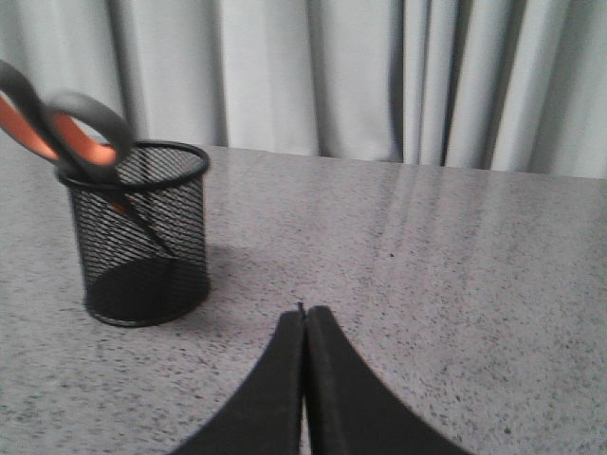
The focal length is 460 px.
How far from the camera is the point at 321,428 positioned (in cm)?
6.9

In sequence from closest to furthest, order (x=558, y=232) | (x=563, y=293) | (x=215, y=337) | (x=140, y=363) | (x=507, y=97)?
(x=140, y=363), (x=215, y=337), (x=563, y=293), (x=558, y=232), (x=507, y=97)

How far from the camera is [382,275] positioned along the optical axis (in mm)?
350

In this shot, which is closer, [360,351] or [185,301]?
[360,351]

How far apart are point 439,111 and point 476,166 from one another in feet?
0.308

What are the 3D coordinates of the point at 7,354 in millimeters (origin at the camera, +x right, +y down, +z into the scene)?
(-170, 77, 265)

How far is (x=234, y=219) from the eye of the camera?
43.8cm

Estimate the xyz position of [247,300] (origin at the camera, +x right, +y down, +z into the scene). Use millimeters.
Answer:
(-41, 57, 318)

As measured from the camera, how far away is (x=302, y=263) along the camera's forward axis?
36.7cm

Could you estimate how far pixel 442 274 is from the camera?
35.3 cm

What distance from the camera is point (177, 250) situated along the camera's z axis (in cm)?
29.7

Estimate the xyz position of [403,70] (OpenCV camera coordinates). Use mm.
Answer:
(125, -191, 607)

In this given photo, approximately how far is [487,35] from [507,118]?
10.2cm

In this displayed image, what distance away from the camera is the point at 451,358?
0.268 m

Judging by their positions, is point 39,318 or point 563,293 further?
point 563,293

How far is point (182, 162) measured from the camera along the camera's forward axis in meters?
0.319

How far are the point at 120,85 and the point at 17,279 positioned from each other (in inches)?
15.91

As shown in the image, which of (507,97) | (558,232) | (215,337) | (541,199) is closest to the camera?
(215,337)

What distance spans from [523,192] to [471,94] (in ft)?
0.488

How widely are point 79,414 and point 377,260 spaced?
0.229m

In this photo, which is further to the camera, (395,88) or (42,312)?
(395,88)

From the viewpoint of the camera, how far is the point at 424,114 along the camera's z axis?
596mm

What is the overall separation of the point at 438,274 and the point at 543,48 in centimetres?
35.3
